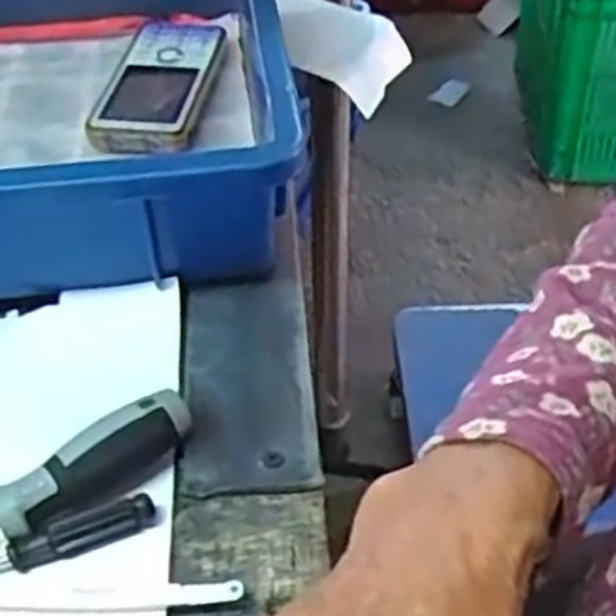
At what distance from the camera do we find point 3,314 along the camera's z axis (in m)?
0.427

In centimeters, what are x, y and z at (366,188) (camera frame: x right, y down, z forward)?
(11.5, -23.5, 181.8)

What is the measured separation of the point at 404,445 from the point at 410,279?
0.446 meters

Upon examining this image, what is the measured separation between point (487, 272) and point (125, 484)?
1362 mm

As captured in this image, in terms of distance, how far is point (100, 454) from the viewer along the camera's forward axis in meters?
0.331

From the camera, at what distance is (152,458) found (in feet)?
1.116

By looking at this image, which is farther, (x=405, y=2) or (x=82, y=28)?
(x=405, y=2)

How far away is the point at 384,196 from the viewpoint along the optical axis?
1.806 m

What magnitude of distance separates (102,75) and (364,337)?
0.938 meters

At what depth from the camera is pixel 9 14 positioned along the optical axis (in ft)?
2.160

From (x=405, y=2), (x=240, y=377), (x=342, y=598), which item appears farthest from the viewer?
(x=405, y=2)

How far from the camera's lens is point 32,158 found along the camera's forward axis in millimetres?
532

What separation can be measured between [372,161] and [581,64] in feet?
1.495

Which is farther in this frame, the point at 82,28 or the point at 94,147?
the point at 82,28

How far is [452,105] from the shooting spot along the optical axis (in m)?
2.165

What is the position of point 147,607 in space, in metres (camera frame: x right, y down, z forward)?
(-0.052, 0.097, 0.299)

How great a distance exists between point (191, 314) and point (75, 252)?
0.058 metres

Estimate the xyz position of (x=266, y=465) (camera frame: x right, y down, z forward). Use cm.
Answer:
(-1.6, 5.9, 34.4)

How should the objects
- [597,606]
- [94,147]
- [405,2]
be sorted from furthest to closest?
1. [405,2]
2. [94,147]
3. [597,606]

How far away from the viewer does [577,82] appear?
5.359 feet

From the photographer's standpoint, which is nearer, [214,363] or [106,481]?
[106,481]

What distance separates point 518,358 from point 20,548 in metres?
0.178

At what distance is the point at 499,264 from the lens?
1.649 m
